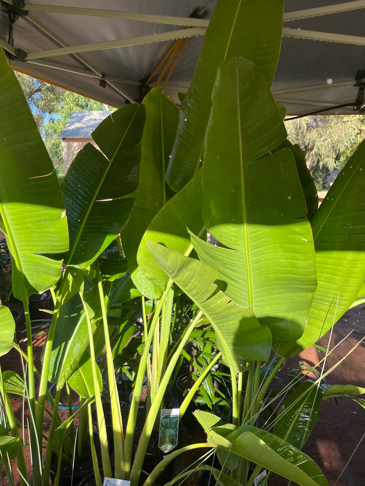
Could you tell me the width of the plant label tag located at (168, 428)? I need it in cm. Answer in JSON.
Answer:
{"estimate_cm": 5.5}
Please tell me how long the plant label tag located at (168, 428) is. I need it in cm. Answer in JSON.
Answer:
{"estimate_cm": 13.3}
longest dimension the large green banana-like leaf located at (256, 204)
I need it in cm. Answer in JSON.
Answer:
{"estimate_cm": 57.8}
